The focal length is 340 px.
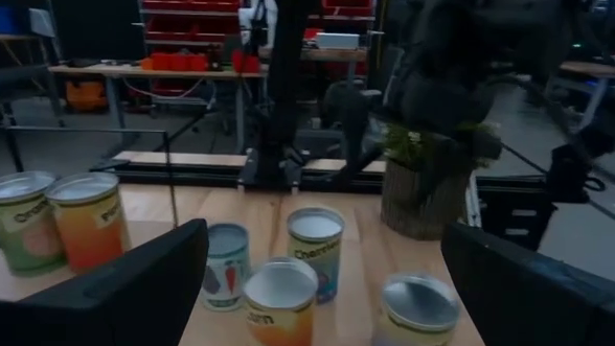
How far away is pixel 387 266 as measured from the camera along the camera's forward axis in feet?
1.61

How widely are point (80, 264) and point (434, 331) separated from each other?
37.0 cm

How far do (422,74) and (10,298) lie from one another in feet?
1.55

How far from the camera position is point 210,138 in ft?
12.01

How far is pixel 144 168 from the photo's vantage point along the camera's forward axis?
0.75m

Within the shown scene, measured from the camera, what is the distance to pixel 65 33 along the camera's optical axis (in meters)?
4.05

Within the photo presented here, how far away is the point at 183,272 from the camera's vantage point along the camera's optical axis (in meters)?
0.09

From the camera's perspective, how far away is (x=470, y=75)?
303mm

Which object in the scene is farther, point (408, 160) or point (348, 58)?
point (348, 58)

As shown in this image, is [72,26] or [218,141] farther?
[72,26]

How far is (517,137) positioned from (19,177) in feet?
15.26

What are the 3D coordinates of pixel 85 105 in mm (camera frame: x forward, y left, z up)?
(4630, 3082, 942)

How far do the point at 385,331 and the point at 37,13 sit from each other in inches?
182.63

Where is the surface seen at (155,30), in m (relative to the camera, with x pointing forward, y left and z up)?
(4.489, 2.027, 1.893)

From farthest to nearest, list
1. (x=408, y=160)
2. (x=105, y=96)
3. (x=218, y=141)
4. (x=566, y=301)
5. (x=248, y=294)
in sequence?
(x=105, y=96) → (x=218, y=141) → (x=408, y=160) → (x=248, y=294) → (x=566, y=301)

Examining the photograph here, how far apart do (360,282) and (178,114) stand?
445.5cm

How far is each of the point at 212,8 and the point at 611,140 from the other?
470.6cm

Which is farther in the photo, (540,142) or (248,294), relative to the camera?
(540,142)

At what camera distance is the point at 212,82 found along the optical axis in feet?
11.69

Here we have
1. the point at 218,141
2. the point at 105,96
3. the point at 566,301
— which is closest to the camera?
the point at 566,301

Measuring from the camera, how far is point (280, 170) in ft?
2.34

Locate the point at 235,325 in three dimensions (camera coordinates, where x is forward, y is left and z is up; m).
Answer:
(0.378, 0.082, -0.174)

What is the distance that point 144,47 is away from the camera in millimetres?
4462
